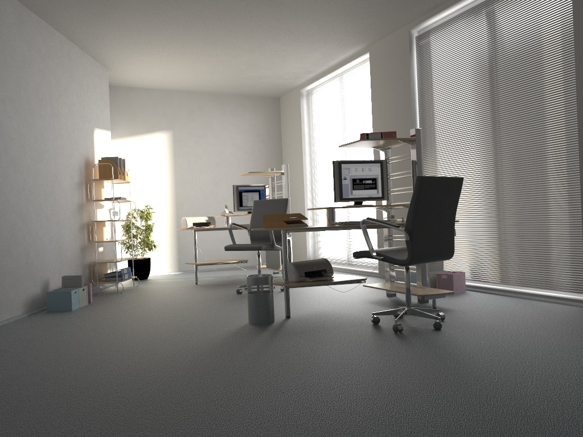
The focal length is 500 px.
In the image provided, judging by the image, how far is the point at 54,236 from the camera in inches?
210

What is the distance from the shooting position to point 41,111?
5.16 metres

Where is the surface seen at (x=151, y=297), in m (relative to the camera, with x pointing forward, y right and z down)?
(5.60, -1.55, 0.87)

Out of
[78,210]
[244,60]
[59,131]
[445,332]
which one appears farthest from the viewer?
[244,60]

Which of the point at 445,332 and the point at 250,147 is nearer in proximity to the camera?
the point at 445,332

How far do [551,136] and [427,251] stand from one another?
1.82 m

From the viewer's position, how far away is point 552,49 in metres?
4.27

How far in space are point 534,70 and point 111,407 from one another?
425 centimetres

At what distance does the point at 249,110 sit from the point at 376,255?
5.86m

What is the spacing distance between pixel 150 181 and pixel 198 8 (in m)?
3.54

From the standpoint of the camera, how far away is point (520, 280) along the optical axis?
466cm

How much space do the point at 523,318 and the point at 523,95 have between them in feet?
6.82

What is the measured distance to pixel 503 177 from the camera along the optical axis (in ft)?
15.7

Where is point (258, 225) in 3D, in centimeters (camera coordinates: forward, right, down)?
(592, -39, 8)

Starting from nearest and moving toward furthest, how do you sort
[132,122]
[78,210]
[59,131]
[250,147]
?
[59,131] < [78,210] < [132,122] < [250,147]

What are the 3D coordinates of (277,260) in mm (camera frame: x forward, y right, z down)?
(6747, -186, 567)

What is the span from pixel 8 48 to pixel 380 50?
13.5 feet

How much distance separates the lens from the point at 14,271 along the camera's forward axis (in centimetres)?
457

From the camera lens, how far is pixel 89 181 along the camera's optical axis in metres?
6.26

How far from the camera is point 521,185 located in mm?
4601

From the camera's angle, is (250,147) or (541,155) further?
(250,147)

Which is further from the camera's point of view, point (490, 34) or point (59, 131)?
point (59, 131)

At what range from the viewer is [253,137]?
8.84 meters
